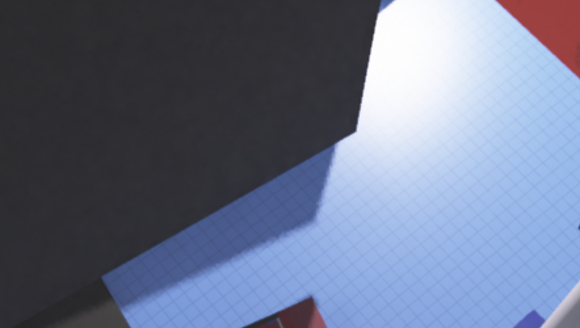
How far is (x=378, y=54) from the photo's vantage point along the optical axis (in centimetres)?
91.6

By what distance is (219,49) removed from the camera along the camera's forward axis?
22.21 inches

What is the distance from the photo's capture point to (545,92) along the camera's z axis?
2.970 ft

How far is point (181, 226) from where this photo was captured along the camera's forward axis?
2.404 feet

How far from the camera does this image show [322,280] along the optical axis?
829 mm

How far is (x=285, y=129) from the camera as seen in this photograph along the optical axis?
27.49 inches

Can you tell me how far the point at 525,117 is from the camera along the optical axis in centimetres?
89.5

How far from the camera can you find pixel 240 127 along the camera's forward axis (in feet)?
2.158
